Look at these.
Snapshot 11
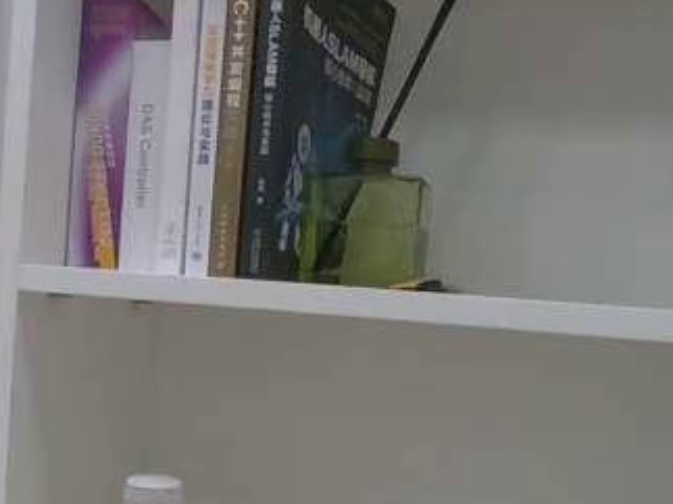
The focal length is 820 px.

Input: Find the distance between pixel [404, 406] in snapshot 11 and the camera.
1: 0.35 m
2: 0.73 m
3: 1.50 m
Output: 2
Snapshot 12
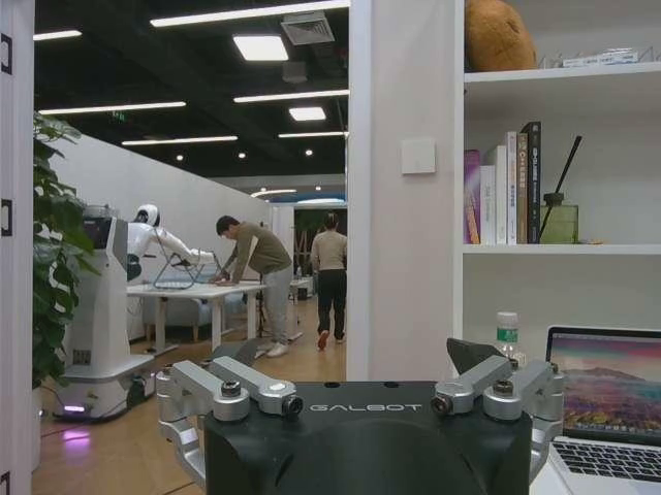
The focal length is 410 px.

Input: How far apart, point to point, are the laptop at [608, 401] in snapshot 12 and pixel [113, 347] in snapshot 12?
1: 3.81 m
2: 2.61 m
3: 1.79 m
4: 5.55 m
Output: 2
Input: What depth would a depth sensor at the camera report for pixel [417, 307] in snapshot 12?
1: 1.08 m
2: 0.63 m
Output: 1
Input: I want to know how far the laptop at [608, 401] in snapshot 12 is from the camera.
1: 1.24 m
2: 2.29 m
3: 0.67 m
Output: 3
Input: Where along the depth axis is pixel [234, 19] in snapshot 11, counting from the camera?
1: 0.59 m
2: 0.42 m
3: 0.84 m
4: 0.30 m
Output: 1
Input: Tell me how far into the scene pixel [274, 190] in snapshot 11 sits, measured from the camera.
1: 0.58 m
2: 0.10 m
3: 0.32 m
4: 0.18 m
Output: 1
